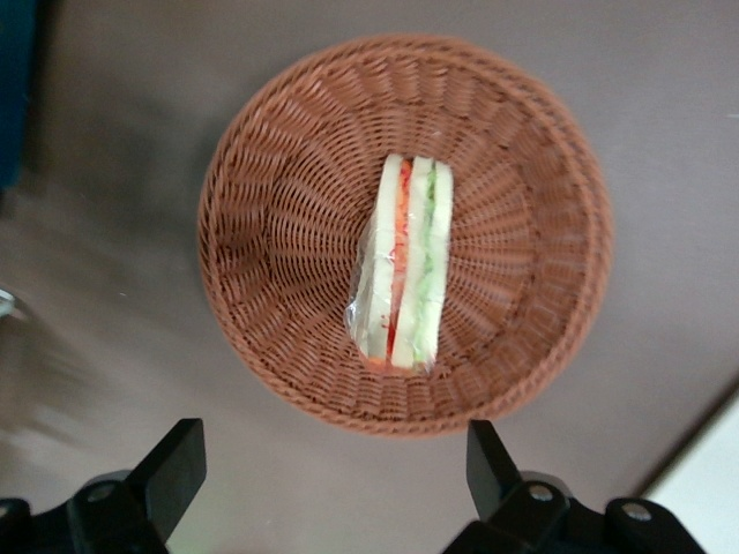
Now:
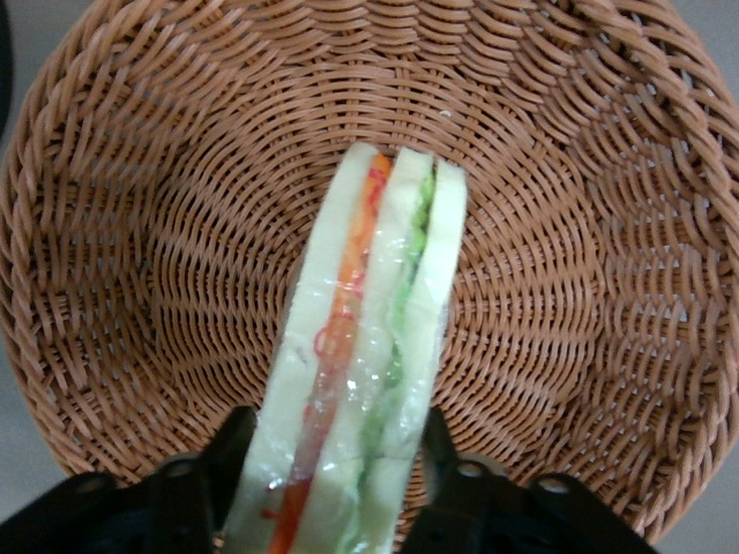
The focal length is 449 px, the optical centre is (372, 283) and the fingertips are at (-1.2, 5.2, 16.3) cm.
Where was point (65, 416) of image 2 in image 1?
[232, 315]
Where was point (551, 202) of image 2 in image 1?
[500, 180]
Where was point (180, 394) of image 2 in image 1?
[287, 308]
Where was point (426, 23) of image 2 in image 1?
[424, 87]
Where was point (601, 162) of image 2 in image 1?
[526, 156]
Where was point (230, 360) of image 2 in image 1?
[317, 285]
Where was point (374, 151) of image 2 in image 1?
[401, 158]
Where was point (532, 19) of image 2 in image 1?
[478, 86]
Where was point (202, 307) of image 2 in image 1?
[301, 253]
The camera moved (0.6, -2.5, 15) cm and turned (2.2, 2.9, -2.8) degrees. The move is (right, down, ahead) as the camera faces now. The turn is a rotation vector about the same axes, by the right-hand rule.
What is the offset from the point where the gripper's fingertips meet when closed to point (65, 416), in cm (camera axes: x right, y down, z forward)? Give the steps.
Same point in image 1: (232, 315)
Lens distortion: small
Corrected for the turn = (232, 315) rotated by (-2.2, -2.9, 2.8) degrees = (204, 325)
Shift in x = 204 − 65 = 139 px
Pixels from centre = 204 − 372 = -168 px
Depth = (focal length × move right − pixels from centre × move ahead) ÷ shift = (449 × 0.6 − (-168) × 15) ÷ 139 = (269.4 − (-2520)) ÷ 139 = 2789.4 ÷ 139 = 20.1 cm
Right of the camera ≈ -13.9 cm
Down from the camera ≈ 6.0 cm
Offset = (right, down, depth) − fingertips = (-13.9, 6.0, 20.1) − (-1.2, 5.2, 16.3) = (-12.7, 0.8, 3.8) cm
Between the fingers? no
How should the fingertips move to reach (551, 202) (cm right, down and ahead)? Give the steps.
Same point in image 1: (500, 180)
Lens distortion: small
Corrected for the turn = (500, 180) rotated by (-2.2, -2.9, 2.8) degrees = (479, 205)
Shift in x = 479 − 551 = -72 px
Pixels from centre = 479 − 372 = 107 px
Depth = (focal length × move right − pixels from centre × move ahead) ÷ shift = (449 × 0.6 − 107 × 15) ÷ (-72) = (269.4 − 1605) ÷ (-72) = -1335.6 ÷ (-72) = 18.5 cm
Right of the camera = (x − centre x) × depth ÷ focal length = (551 − 372) × 18.5 ÷ 449 = 7.4 cm
Down from the camera = (y − centre y) × depth ÷ focal length = (202 − 283) × 18.5 ÷ 449 = -3.3 cm
Offset = (right, down, depth) − fingertips = (7.4, -3.3, 18.5) − (-1.2, 5.2, 16.3) = (8.6, -8.5, 2.2) cm
Between the fingers? no
